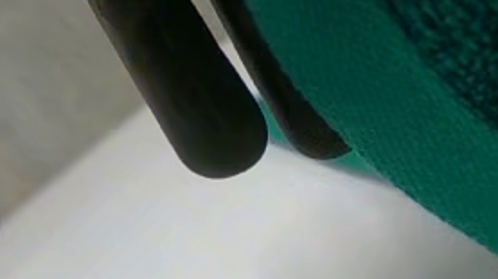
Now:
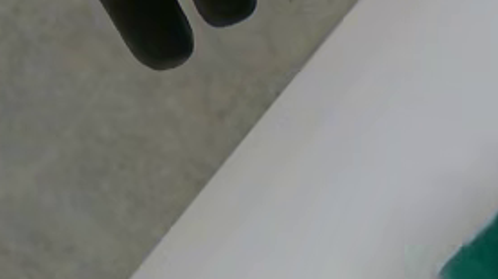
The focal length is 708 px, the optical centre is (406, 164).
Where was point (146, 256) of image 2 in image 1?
[85, 152]
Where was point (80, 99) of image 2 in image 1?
out of view
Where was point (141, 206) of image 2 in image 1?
[90, 98]
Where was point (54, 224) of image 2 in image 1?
out of view
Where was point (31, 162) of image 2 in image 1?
out of view
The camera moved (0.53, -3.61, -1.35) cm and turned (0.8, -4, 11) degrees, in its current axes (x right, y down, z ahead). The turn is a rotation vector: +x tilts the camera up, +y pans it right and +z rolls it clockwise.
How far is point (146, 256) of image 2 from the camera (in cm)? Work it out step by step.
In image 1: (85, 152)
Lens distortion: small
Without the rotation = (85, 152) rotated by (-0.8, 4, -11) degrees = (147, 217)
Shift in y = 217 - 256 = -39 px
Pixels from centre = 217 - 164 = 53 px
Depth = (focal length * move down - pixels from centre * move ahead) / shift = (708 * (-3.61) - 53 * (-1.35)) / (-39) = (-2555.88 - (-71.55)) / (-39) = -2484.33 / (-39) = 63.7 cm
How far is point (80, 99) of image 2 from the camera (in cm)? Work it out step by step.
In image 1: out of view, so can't triangulate
Depth by eye ~ 58.9 cm
